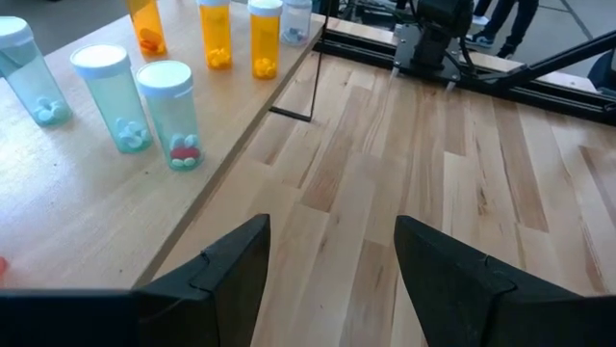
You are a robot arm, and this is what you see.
In a straight line, how far is the bottle at <101, 61> from the fingertips (inches)? 5.9
In a straight line, how far is the white ribbed cap at <15, 32> from the fingertips (inches)? 8.2
